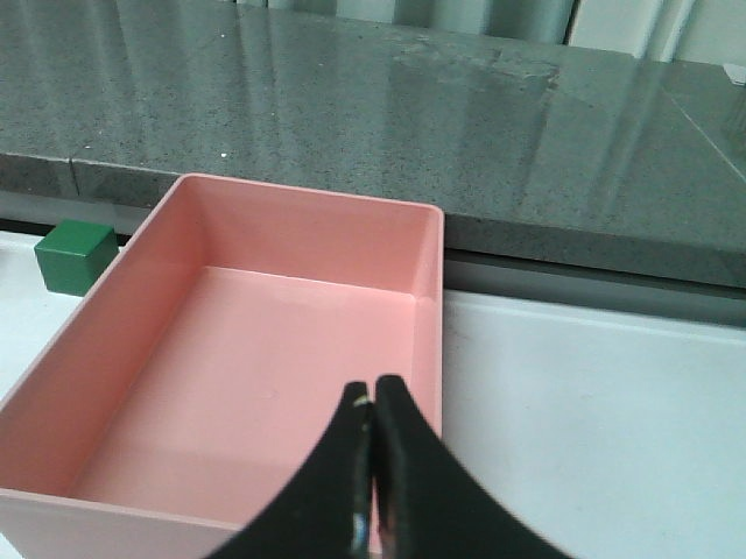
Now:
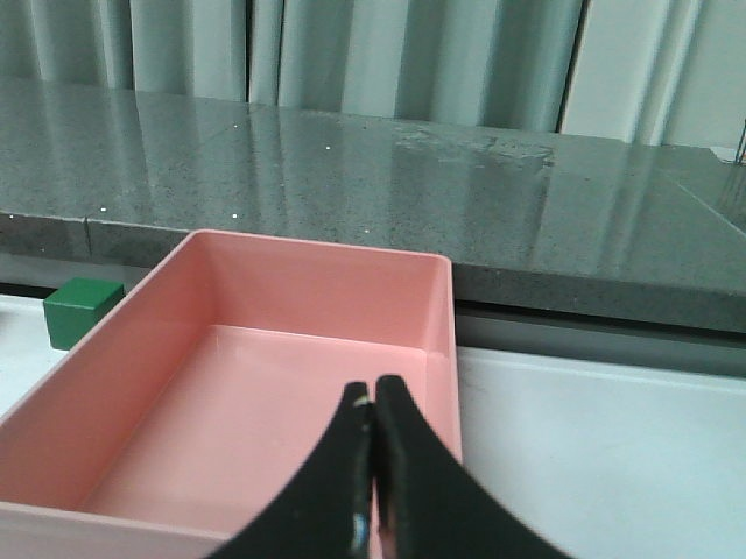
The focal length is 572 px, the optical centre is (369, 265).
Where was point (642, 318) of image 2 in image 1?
[629, 269]
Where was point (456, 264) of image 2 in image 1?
[448, 215]
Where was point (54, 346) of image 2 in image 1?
[49, 289]
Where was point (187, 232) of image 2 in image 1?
[175, 175]
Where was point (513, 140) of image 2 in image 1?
[518, 54]
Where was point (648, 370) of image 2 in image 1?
[630, 317]
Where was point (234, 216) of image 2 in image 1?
[224, 154]
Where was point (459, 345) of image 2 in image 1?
[447, 290]
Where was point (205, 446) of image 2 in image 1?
[202, 397]
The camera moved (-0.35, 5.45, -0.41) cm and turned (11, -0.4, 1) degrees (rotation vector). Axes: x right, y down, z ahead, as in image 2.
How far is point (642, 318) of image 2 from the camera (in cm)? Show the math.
Match in image 1: (629, 269)
Lens distortion: small
With the camera's turn undone = (629, 269) rotated by (-11, 0.4, -1) degrees = (640, 376)
Parallax in y = 376 - 318 = 58 px
Pixels from centre = 376 - 265 = 111 px
Depth = (focal length * move down - pixels from centre * move ahead) / parallax = (572 * 5.45 - 111 * (-0.41)) / 58 = (3117.4 - (-45.51)) / 58 = 3162.91 / 58 = 54.5 cm
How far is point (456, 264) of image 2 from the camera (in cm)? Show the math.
Match in image 1: (448, 215)
Lens distortion: small
With the camera's turn undone = (448, 215) rotated by (-11, 0.4, -1) degrees = (452, 324)
Parallax in y = 324 - 264 = 60 px
Pixels from centre = 324 - 265 = 59 px
Depth = (focal length * move down - pixels from centre * move ahead) / parallax = (572 * 5.45 - 59 * (-0.41)) / 60 = (3117.4 - (-24.19)) / 60 = 3141.59 / 60 = 52.4 cm
